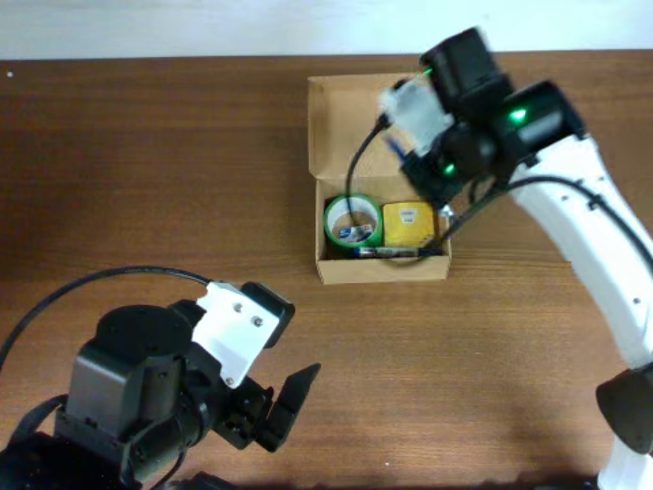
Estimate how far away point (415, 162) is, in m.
0.66
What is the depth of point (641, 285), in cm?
45.7
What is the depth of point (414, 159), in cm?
65.9
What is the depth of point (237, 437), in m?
0.51
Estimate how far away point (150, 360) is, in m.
0.38
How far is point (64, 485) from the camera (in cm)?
35.6
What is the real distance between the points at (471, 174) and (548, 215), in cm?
13.7
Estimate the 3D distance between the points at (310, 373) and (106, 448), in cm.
19.6
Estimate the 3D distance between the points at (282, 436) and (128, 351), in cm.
18.3
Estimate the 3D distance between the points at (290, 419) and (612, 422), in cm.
27.3
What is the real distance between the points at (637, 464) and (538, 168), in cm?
30.3
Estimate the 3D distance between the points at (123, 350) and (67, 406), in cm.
5.6
